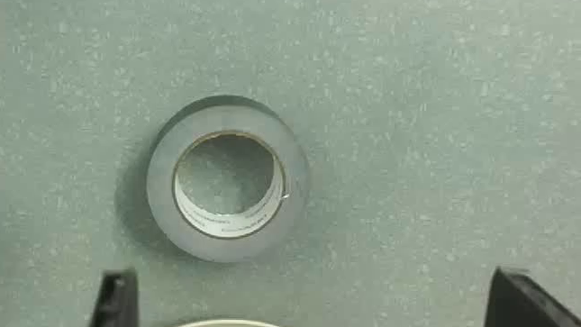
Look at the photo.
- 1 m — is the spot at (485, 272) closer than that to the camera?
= Yes.
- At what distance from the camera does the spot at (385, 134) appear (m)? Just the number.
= 0.532
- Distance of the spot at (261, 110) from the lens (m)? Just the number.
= 0.466
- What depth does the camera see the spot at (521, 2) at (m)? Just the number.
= 0.523
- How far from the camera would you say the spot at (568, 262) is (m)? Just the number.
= 0.581
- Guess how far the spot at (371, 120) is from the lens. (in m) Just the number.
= 0.528
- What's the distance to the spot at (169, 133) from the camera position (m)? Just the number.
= 0.459
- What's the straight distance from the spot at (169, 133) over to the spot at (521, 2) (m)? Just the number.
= 0.272
